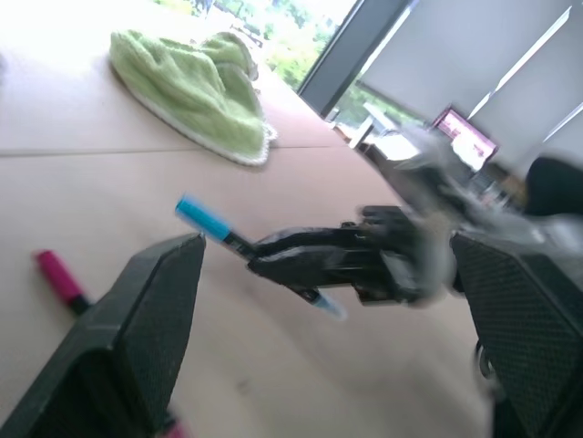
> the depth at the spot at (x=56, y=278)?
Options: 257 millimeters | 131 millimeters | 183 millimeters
183 millimeters
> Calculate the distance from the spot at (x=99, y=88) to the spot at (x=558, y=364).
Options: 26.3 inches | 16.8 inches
16.8 inches
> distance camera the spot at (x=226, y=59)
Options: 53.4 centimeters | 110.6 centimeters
53.4 centimeters
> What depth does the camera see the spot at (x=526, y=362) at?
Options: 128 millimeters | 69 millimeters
69 millimeters
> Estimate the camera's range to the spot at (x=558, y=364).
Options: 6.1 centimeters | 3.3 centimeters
6.1 centimeters
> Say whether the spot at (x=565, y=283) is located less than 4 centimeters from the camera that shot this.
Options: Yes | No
No
